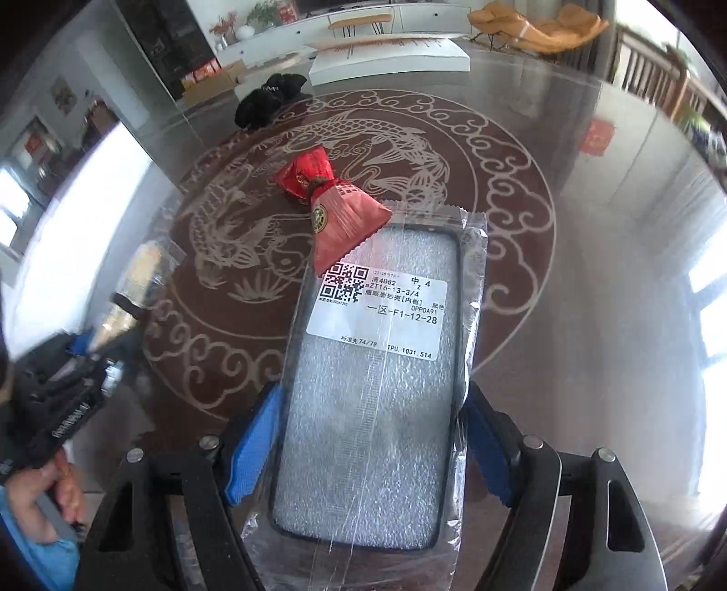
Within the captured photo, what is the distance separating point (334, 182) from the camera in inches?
5.05

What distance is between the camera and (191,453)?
0.208 ft

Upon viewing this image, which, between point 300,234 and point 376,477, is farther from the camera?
point 300,234

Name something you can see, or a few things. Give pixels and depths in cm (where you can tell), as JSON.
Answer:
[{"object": "bagged phone case", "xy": [368, 409], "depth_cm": 10.0}, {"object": "white box", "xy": [391, 55]}]

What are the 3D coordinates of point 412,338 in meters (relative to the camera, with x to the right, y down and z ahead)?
(0.018, 0.010, 0.109)

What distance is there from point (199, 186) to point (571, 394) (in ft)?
1.139

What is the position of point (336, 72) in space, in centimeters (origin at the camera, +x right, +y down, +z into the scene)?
(-4.0, -30.6, 26.0)

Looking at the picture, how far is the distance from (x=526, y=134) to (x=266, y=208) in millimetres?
233

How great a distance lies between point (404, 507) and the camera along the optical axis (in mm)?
83

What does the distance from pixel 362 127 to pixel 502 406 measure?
24.1 cm

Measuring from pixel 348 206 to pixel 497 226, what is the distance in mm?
94

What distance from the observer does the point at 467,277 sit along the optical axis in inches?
4.54

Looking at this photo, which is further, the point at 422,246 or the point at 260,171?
the point at 260,171

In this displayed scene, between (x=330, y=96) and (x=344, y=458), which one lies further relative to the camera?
(x=330, y=96)

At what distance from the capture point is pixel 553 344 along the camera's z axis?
122 millimetres

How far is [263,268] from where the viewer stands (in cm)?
17.0

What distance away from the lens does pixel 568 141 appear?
0.175 metres

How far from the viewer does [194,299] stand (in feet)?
0.567
